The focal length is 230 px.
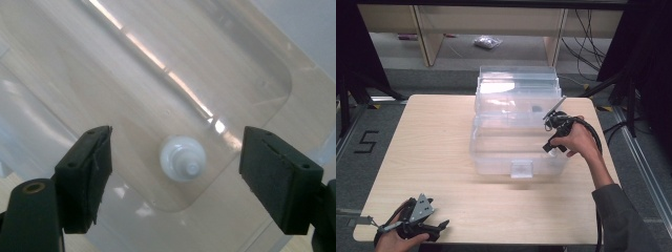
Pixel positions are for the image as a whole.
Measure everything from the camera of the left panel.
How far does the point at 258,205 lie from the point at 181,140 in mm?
93

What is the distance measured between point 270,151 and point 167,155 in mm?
122

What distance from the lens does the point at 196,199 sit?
0.682ft

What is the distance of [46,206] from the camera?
2.21 inches

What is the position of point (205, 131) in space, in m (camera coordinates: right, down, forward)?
(0.033, 0.005, 0.209)

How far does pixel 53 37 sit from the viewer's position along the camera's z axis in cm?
19.8

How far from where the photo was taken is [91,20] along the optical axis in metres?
0.20

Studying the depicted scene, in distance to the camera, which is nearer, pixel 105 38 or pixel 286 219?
pixel 286 219

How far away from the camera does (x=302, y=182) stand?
0.231 ft

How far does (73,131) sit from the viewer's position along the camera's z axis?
19.9 centimetres

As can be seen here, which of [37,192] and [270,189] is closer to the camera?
[37,192]

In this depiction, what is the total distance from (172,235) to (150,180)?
0.05 meters

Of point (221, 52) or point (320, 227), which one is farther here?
point (221, 52)

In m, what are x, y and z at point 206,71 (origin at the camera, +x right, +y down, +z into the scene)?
(0.034, -0.050, 0.210)

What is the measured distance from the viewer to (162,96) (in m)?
0.21

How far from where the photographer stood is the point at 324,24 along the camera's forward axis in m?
0.22

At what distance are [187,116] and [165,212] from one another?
8.9cm

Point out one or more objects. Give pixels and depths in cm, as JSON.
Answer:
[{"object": "small white round bottle", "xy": [183, 159], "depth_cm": 20.0}]
